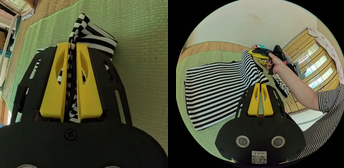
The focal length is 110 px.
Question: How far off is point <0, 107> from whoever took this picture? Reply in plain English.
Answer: The camera is 280.4 cm from point <0, 107>.

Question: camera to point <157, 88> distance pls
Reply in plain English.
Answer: Around 21.6 cm.

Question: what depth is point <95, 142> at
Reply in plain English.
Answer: Maybe 5.3 cm.

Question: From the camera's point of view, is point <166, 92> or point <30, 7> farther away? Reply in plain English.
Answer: That's point <30, 7>.

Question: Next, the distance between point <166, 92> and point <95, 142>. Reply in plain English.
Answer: 21.7 cm

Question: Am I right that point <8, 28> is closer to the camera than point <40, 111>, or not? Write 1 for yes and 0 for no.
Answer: 0

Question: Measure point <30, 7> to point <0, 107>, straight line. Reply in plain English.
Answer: Close to 320.4 cm.

